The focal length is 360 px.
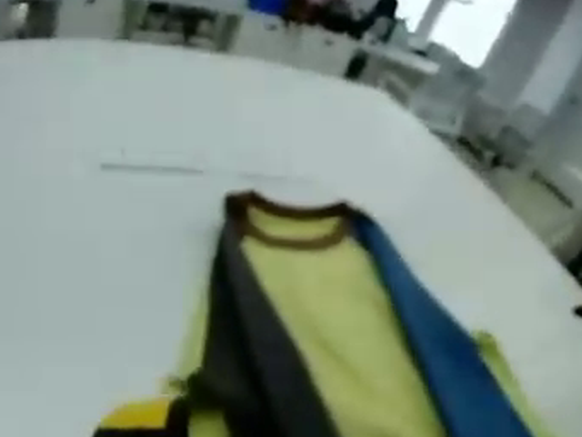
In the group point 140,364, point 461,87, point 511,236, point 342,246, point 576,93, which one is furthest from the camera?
point 576,93

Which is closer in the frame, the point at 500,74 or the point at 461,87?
the point at 461,87

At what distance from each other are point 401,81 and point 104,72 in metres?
1.880

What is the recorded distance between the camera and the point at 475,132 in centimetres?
326.3

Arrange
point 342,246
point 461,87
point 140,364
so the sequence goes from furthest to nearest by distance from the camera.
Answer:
1. point 461,87
2. point 342,246
3. point 140,364

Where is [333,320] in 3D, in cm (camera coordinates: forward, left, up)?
(30.2, -3.5, -8.7)

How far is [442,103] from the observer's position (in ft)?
6.987

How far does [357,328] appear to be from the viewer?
0.983 ft

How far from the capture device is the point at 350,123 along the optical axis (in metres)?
0.743

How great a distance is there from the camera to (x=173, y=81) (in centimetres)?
66.0

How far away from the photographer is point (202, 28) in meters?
4.015

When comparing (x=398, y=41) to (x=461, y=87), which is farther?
(x=398, y=41)

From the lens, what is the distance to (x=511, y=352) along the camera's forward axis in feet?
1.064

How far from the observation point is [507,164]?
3060 millimetres

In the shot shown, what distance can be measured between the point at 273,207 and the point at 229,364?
0.194m

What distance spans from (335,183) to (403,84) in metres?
1.819

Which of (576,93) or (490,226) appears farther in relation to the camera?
(576,93)

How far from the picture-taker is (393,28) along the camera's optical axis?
3070 mm

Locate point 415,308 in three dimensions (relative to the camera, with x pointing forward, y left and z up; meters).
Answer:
(0.316, -0.115, -0.084)

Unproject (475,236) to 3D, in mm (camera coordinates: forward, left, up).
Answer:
(516, -287, -26)

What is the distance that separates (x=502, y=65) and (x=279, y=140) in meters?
4.135

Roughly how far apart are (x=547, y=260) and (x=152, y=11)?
4.694 metres

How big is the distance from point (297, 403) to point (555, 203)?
15.306 ft
